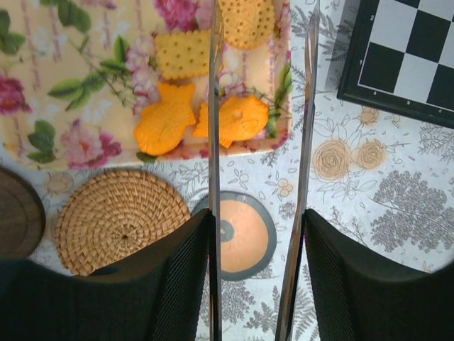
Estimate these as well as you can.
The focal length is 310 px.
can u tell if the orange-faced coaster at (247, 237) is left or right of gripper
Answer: left
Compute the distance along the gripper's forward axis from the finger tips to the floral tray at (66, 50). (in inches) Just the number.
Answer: 5.0
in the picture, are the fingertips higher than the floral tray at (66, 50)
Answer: no
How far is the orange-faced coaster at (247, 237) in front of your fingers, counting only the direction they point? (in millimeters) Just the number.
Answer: 57
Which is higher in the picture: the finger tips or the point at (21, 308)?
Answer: the finger tips
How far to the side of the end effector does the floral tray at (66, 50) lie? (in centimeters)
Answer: 14.0 to the left
